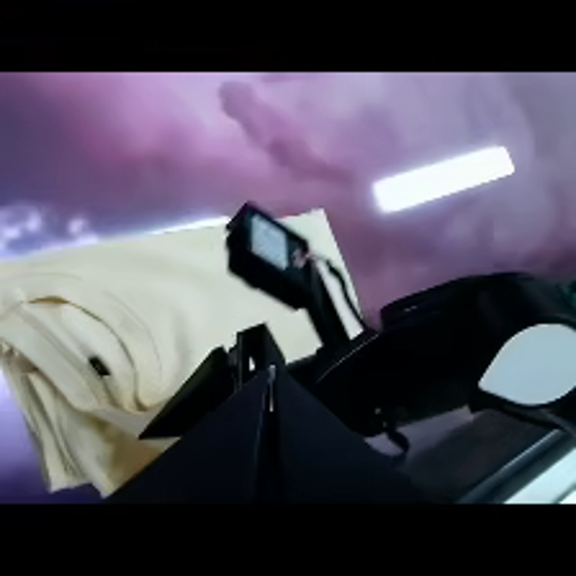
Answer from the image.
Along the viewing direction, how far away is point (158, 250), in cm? About 54.2 cm.
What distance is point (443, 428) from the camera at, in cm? About 67.9 cm.
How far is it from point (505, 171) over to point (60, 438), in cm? About 62.6 cm.
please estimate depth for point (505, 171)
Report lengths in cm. About 79.5 cm.
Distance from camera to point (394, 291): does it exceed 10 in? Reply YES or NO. YES.
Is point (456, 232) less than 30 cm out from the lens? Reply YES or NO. NO.
